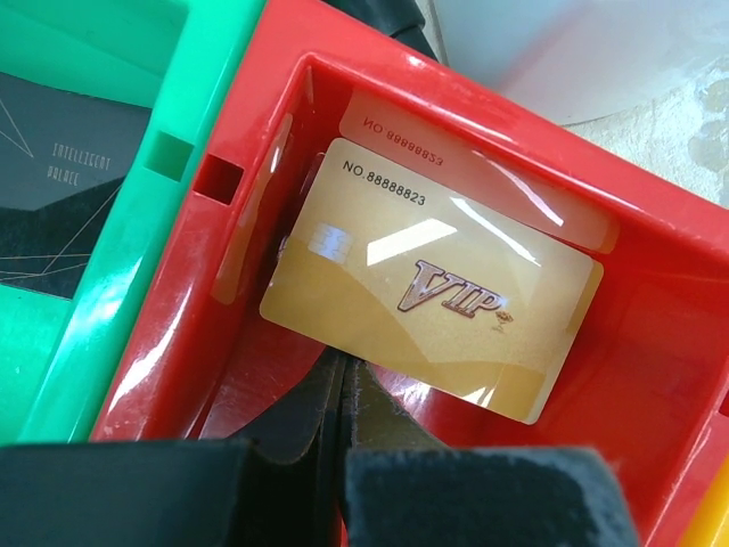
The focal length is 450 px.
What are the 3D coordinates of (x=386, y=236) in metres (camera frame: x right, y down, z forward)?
(0.004, -0.011, 0.119)

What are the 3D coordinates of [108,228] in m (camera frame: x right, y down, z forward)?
(-0.047, -0.009, 0.078)

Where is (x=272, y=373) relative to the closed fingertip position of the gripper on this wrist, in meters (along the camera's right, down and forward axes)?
(-0.025, 0.008, 0.001)

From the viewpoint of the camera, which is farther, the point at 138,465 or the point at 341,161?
the point at 341,161

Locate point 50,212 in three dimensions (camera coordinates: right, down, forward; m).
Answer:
(-0.087, -0.018, 0.119)

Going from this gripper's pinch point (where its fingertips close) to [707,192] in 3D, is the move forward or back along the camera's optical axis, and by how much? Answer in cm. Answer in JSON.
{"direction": "forward", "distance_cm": 1.8}

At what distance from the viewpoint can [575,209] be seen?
0.095 m

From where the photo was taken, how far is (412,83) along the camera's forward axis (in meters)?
0.078

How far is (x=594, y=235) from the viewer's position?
0.108m

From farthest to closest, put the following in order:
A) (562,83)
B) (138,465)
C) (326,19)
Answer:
(562,83) → (326,19) → (138,465)

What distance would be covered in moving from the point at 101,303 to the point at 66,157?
0.209 ft

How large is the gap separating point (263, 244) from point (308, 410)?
0.144ft

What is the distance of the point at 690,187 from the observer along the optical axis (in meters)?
0.166

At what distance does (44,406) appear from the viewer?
0.079 meters

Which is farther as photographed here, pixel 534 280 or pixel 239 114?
pixel 534 280

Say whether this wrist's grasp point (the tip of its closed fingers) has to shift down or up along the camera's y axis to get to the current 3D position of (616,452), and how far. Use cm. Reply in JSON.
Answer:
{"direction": "down", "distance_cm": 1.8}

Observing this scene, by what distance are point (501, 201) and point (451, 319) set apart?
0.035 m

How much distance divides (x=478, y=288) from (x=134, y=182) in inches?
3.45

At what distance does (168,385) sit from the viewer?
82mm

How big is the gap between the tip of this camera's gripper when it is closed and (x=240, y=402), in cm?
4.0

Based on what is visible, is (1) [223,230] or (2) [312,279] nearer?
(1) [223,230]

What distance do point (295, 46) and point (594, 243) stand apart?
0.086 m

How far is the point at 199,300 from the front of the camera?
3.18 inches

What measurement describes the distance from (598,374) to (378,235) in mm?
72

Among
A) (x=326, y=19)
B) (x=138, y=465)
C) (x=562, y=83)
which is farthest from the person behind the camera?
(x=562, y=83)

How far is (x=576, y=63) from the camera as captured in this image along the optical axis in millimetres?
150

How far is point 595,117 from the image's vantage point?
15.9cm
